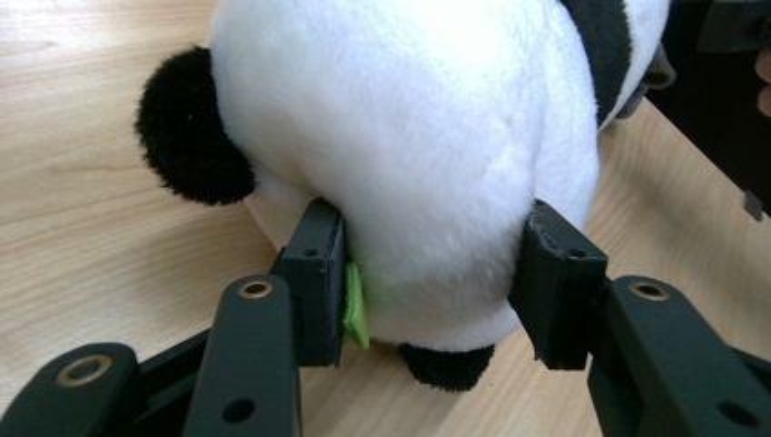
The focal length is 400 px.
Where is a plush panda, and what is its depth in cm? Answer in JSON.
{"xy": [415, 110], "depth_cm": 9.0}
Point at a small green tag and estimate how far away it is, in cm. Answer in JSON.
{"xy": [355, 323], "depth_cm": 8.3}
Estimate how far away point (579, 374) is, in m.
0.187
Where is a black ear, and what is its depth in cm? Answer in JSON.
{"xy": [202, 168], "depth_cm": 10.8}
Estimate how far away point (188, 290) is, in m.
0.131
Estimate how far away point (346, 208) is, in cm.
8.9
